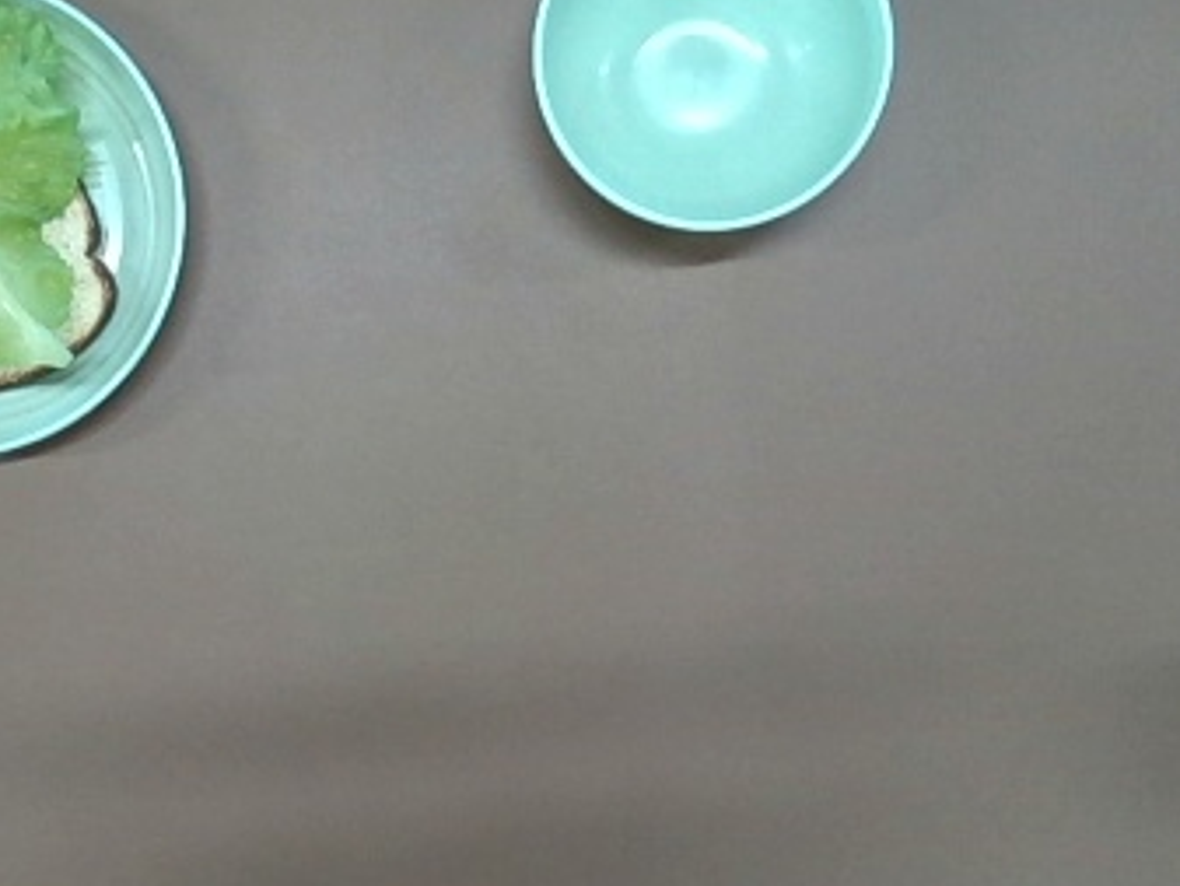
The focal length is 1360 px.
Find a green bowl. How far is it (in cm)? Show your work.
Position in the image: (716, 15)
Edge pixels: (533, 50), (891, 50)
Size in pixels = 891 - 533 = 358 px
Real size ≈ 13.4 cm
Distance = focal length · real size / size in pixels = 1360 · 13.4 / 358 = 50.9 cm
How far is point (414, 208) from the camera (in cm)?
57.1
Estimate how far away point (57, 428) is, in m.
0.56
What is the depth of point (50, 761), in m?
0.59
